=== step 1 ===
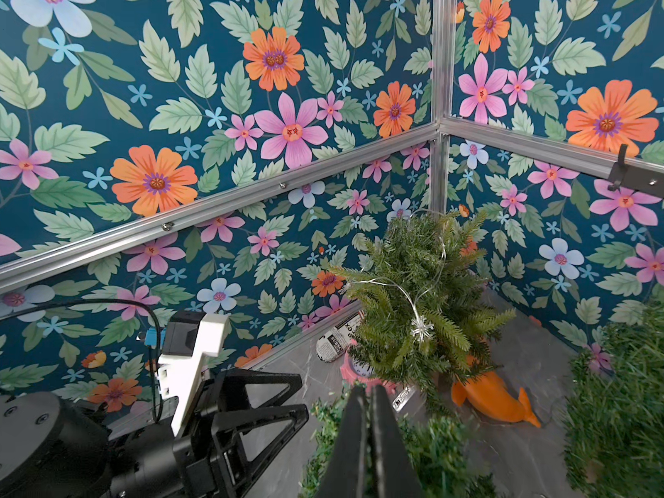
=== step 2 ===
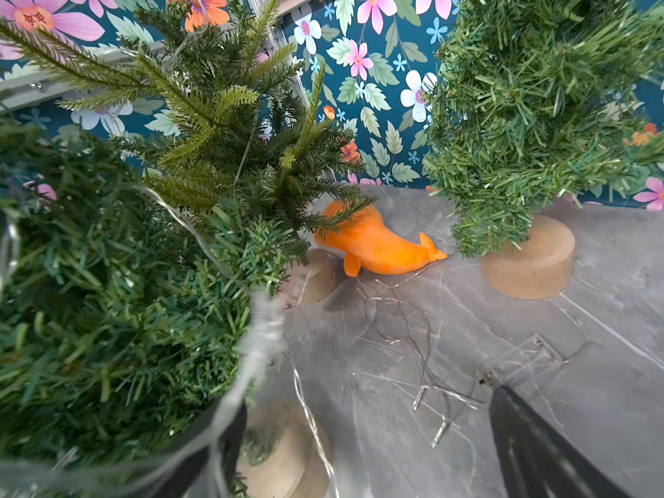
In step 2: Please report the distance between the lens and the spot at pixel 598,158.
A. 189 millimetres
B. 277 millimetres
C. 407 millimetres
A. 189 millimetres
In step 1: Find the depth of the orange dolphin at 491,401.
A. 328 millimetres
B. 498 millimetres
B. 498 millimetres
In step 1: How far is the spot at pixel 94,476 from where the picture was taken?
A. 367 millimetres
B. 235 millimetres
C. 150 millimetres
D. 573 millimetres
B. 235 millimetres
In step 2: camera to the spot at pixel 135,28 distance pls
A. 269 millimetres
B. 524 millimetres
B. 524 millimetres
